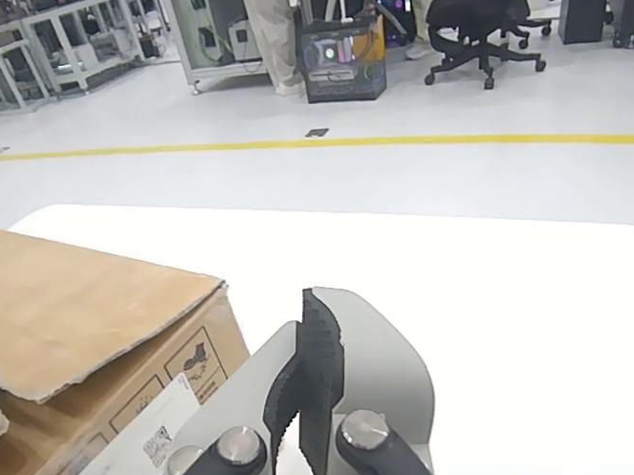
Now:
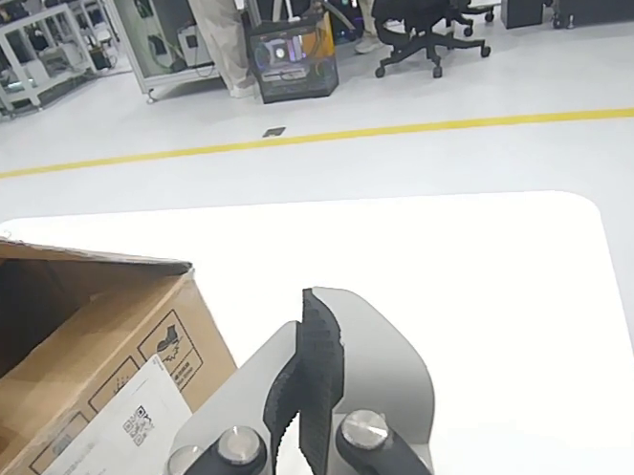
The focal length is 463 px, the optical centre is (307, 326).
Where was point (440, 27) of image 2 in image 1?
[495, 37]
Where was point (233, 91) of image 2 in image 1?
[279, 88]
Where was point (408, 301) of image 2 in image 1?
[469, 335]
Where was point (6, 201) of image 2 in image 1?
[47, 181]
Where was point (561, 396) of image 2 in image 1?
out of view
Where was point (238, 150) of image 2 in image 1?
[280, 148]
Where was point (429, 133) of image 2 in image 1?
[476, 145]
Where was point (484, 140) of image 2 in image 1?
[533, 156]
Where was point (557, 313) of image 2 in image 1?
out of view
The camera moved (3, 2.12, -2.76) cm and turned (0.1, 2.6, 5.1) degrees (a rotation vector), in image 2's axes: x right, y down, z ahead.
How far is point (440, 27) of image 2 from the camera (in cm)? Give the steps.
In image 1: (495, 37)
Lens distortion: too large to triangulate
Estimated depth ~ 284.5 cm
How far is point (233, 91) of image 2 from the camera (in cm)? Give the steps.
In image 1: (279, 88)
Lens distortion: small
With the camera's turn undone = (279, 88) rotated by (-0.1, -2.6, -5.1) degrees = (237, 92)
Disparity in x = 237 - 233 = 4 px, too small to triangulate
Estimated depth ~ 300.2 cm
